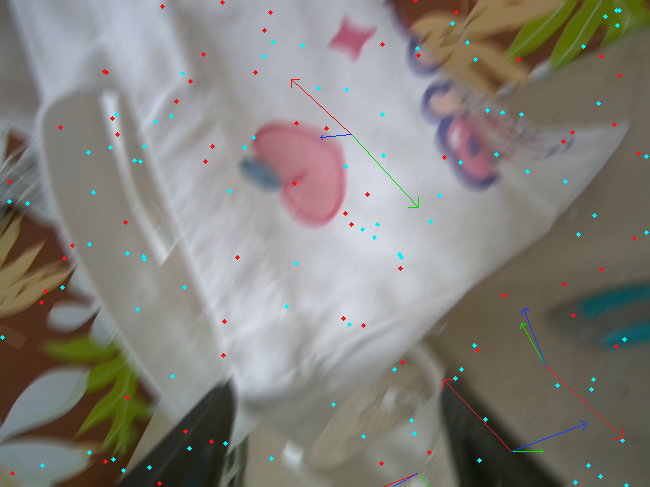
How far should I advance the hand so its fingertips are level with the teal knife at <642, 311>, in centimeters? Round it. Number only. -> 8
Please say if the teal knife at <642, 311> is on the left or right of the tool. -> right
